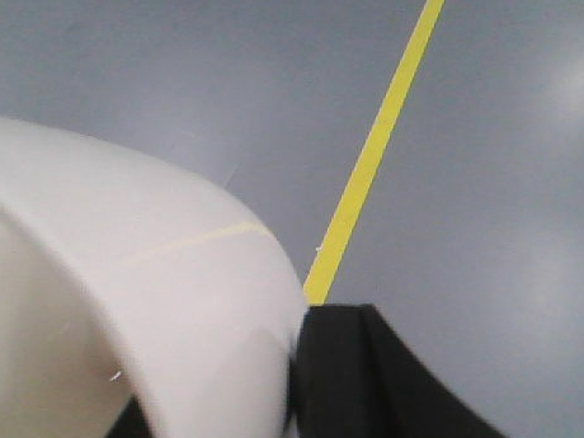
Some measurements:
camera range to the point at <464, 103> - 1.63 m
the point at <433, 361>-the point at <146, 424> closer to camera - the point at <146, 424>
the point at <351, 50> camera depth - 1.80 m
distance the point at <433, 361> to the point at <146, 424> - 1.17 m
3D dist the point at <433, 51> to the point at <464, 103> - 0.23 m
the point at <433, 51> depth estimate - 1.78 m
